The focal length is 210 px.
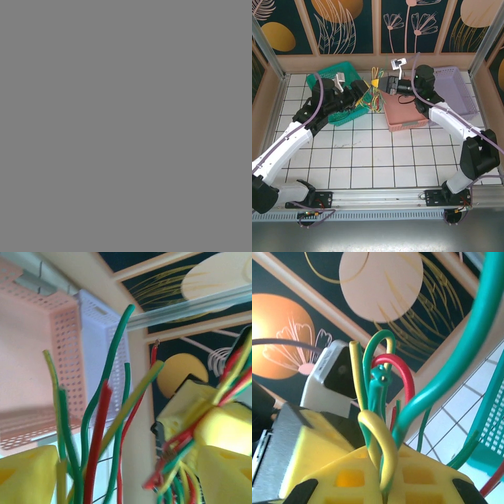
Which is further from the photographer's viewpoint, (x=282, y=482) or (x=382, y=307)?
(x=382, y=307)

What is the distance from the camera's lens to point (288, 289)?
60.1cm

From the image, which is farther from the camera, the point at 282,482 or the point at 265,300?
the point at 265,300

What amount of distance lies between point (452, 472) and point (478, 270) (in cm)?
74.0

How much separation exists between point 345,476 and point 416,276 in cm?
67.0

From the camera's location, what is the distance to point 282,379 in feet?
2.23

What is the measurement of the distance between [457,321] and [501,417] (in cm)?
39.5

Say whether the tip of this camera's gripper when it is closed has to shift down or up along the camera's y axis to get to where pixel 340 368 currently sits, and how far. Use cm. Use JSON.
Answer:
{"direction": "up", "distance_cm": 4.4}

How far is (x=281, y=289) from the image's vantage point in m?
0.60

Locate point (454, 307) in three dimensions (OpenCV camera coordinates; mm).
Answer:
(248, -227, 670)

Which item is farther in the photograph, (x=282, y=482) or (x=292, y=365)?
(x=292, y=365)

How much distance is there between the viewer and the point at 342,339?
2.170 ft

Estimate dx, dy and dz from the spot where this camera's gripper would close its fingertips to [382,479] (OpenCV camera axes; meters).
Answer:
(-0.001, -0.004, -0.030)

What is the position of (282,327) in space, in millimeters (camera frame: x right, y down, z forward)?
(-290, -152, 630)

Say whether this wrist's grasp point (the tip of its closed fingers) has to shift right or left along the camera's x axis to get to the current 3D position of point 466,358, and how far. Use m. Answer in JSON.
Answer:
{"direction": "right", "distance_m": 0.016}

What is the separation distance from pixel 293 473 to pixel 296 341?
61.0 centimetres

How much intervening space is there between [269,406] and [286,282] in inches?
20.15

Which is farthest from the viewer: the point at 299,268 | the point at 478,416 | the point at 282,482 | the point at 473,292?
the point at 473,292

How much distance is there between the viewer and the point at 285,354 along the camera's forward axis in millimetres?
656

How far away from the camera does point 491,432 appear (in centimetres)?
37.6

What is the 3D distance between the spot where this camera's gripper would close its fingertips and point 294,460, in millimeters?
43

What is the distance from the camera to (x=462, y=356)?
45mm

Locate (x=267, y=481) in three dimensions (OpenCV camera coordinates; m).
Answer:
(-0.057, 0.053, 0.105)

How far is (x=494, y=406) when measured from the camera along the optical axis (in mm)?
389

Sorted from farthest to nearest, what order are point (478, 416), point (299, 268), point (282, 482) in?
point (299, 268) → point (478, 416) → point (282, 482)

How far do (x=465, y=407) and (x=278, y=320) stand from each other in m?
0.60

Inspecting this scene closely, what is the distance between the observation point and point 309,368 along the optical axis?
2.224 ft
